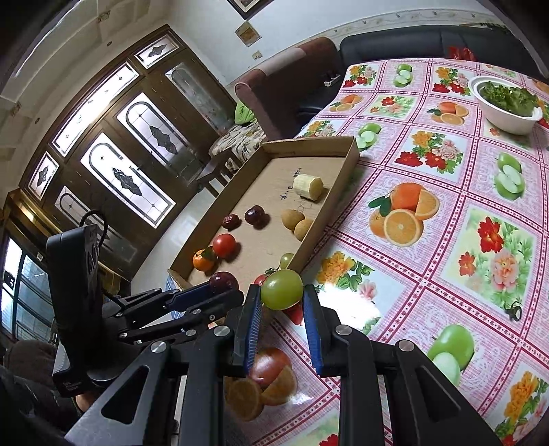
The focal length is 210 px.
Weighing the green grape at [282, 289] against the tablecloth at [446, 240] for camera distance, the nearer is the green grape.
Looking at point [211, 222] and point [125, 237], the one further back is point [125, 237].
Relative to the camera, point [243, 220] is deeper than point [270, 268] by 3 inches.
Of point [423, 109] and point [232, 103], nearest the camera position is point [423, 109].
